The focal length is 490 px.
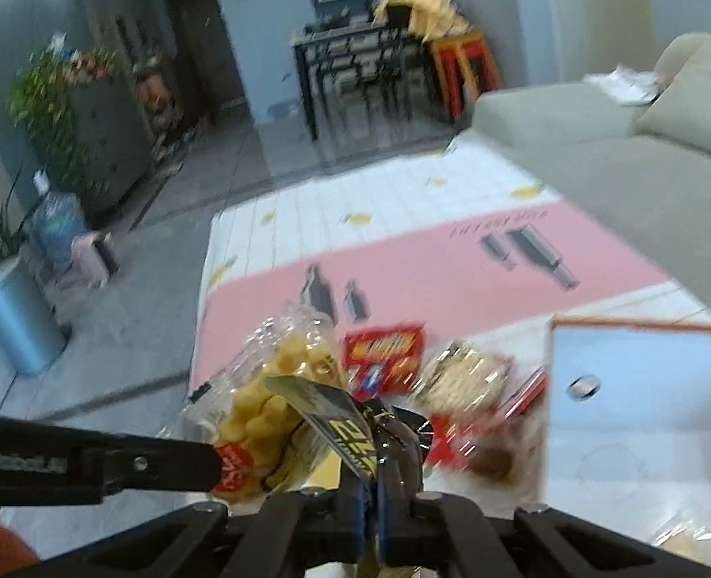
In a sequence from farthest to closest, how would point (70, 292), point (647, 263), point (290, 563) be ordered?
1. point (70, 292)
2. point (647, 263)
3. point (290, 563)

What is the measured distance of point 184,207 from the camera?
266.7cm

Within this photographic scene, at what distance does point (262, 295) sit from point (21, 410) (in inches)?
49.14

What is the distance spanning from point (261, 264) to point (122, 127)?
10.241 ft

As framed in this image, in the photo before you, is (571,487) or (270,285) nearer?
(571,487)

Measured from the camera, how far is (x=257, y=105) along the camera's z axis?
471.3cm

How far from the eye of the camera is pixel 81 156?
8.399 feet

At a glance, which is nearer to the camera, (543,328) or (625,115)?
(543,328)

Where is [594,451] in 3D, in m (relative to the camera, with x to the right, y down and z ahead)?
(0.196, 0.129, 0.351)

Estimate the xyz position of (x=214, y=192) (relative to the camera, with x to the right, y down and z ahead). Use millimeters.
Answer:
(-824, -581, 2768)

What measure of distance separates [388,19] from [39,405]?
9.617 feet

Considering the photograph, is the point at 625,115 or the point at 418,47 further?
the point at 418,47

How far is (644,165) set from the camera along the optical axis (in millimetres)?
825

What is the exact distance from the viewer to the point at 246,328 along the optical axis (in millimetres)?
640

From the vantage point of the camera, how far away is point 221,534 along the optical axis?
0.076 meters

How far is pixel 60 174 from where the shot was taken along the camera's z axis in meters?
2.519

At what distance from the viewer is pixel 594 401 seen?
0.357m

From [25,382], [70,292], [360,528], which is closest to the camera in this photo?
[360,528]

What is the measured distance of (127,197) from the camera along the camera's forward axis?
334.3 centimetres

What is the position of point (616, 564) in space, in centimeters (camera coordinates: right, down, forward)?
(4.1, 4.2, 6.0)

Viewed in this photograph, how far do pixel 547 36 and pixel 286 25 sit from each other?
116.78 inches

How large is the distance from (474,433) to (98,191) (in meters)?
2.980

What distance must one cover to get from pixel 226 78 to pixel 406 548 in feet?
19.119
